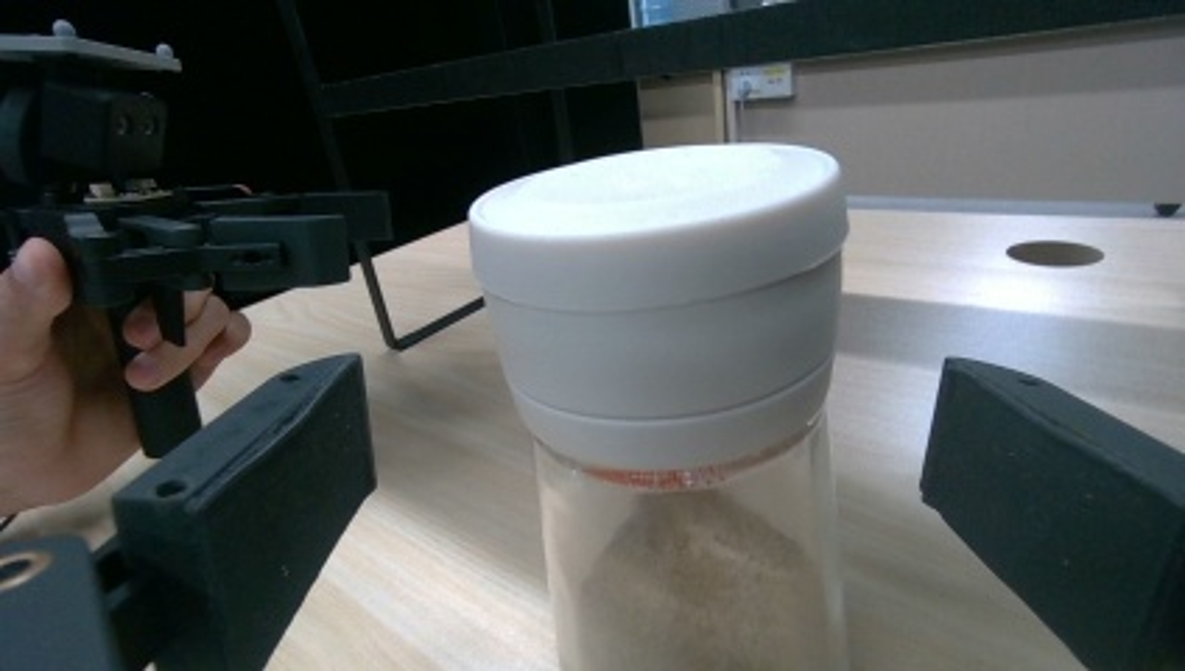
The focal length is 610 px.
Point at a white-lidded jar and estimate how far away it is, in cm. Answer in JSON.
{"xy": [655, 253], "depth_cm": 7.6}
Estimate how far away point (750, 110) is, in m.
1.720
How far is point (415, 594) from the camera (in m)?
0.215
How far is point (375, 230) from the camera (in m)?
0.303
